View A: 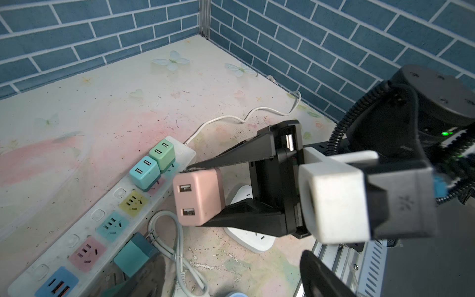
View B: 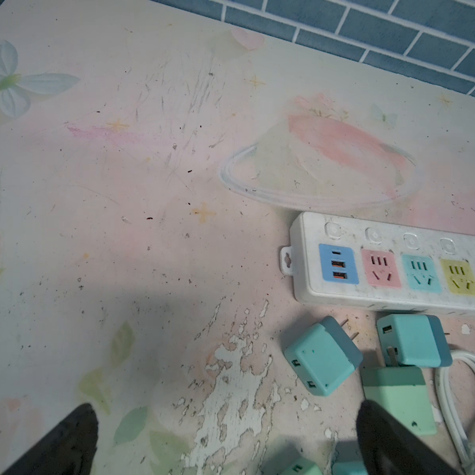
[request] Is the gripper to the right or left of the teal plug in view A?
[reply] Right
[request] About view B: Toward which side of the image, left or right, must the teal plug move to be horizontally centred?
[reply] Left
